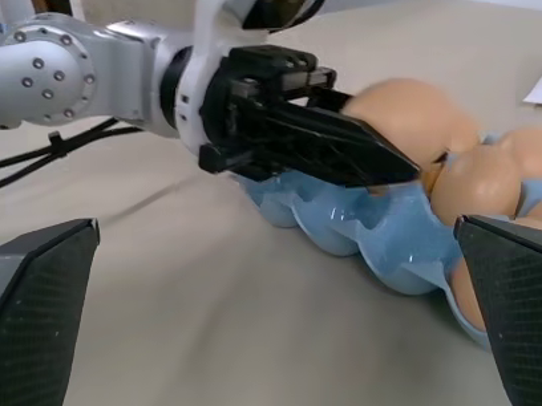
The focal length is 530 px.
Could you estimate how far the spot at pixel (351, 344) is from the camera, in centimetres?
23.6 centimetres
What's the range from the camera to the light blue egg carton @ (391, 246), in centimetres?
26.4 centimetres
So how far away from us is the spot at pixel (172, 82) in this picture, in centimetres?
26.4 centimetres
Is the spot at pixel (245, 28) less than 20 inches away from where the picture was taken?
yes
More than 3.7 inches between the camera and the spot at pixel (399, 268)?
yes
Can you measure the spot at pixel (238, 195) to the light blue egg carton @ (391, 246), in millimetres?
128 millimetres
